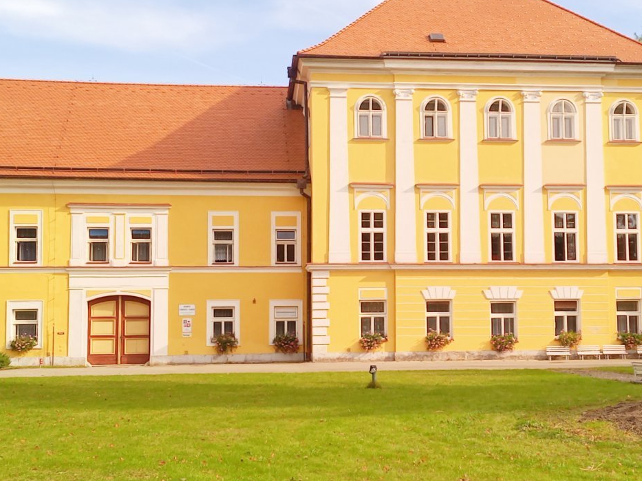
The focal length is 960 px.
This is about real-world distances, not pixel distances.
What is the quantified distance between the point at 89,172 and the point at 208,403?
1992cm

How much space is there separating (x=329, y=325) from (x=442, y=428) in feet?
64.4

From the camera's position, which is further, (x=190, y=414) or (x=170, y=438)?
(x=190, y=414)

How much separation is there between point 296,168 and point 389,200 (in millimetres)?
4343

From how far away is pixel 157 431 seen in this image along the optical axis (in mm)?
14214

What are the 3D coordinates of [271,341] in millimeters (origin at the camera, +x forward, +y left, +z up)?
(35774, 1809, -3786)

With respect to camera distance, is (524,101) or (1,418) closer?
(1,418)

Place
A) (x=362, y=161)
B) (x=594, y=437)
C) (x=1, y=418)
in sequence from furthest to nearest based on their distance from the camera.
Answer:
(x=362, y=161) → (x=1, y=418) → (x=594, y=437)

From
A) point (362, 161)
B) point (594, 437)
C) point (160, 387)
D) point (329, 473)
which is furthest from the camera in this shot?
point (362, 161)

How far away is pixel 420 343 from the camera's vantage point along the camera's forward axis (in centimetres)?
3364

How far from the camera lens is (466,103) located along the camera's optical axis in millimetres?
34768

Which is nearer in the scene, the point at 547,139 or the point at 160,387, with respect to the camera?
the point at 160,387

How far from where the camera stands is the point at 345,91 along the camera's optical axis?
114 feet

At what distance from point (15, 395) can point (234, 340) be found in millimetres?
16057

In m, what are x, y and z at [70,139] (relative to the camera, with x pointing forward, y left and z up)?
(38.03, 9.64, 3.92)

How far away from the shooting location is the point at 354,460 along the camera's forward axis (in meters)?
11.7

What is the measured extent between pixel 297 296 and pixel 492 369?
1110 cm

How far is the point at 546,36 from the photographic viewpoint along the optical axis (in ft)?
117

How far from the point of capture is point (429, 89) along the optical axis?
34796 mm

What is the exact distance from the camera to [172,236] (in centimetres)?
3627

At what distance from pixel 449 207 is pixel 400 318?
4484 mm

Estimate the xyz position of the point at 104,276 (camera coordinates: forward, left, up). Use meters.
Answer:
(35.79, 7.89, -1.34)

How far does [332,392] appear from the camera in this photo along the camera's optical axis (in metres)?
20.4
